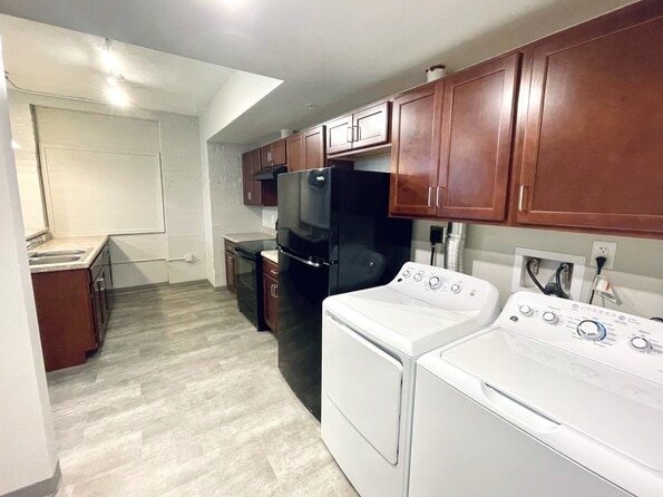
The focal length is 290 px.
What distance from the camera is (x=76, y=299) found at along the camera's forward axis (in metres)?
2.44

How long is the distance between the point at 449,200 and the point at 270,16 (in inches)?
47.1

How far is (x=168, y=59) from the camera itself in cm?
242

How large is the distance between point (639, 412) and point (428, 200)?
1074mm

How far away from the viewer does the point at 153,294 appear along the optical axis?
14.0ft

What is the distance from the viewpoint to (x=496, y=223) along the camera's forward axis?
127 centimetres

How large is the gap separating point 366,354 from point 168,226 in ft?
13.9

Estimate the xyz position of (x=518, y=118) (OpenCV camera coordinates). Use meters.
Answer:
(0.76, -0.53, 1.16)

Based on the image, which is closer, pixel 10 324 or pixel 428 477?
pixel 428 477

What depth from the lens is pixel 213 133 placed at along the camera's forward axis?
3.66 meters

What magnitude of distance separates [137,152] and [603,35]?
4.97 metres

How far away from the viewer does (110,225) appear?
4.11 meters

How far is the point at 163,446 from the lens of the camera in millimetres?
1736

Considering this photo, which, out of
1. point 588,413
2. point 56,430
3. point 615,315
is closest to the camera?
point 588,413

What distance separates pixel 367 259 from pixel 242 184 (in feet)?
10.9

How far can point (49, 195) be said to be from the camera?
12.1 feet

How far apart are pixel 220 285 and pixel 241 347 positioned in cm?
190

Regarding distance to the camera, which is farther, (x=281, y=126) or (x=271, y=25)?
(x=281, y=126)

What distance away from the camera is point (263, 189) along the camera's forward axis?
3938mm

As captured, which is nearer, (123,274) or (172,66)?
(172,66)

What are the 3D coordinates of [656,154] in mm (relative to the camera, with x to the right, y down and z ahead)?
(976, -284, 871)

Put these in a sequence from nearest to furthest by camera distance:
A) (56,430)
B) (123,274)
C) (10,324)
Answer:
(10,324)
(56,430)
(123,274)

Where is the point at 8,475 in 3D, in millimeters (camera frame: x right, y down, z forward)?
(-1534, 1074, 1354)
